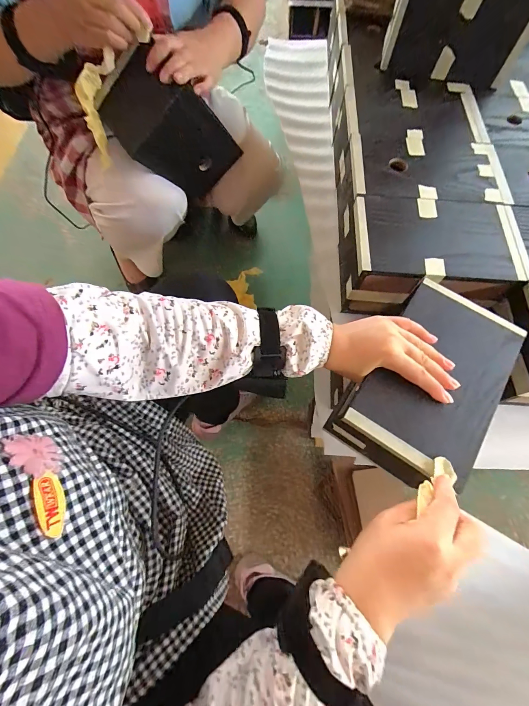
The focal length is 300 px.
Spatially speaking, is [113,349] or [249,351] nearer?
[113,349]

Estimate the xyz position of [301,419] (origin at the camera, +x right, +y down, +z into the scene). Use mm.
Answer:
(98, 175, 791)

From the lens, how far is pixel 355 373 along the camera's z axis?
0.338m

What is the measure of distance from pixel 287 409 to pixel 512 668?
0.603 m

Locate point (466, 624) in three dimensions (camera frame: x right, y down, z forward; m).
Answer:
(0.407, 0.546, 0.607)

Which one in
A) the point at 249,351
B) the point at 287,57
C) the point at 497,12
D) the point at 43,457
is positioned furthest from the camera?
the point at 287,57

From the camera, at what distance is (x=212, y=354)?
0.310 meters

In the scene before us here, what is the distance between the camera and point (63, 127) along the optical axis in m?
0.580

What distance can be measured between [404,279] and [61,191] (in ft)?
2.857

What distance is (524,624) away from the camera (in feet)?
1.877

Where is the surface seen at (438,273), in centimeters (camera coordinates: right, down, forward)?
(22.6, -10.3, 39.2)

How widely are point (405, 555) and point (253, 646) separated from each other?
155 millimetres

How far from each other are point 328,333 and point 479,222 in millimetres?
295

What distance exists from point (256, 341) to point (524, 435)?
15.97 inches

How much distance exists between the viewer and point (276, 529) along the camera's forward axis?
2.290 ft

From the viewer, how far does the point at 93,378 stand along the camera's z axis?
0.262 m

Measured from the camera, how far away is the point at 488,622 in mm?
596

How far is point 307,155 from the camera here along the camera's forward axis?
65.1 centimetres

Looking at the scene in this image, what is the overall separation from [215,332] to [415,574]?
0.858ft

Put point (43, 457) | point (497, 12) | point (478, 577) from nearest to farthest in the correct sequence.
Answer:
point (43, 457) < point (497, 12) < point (478, 577)

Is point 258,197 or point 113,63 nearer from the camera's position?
point 113,63

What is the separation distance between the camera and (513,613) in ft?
1.938

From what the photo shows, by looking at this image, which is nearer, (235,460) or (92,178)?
(92,178)
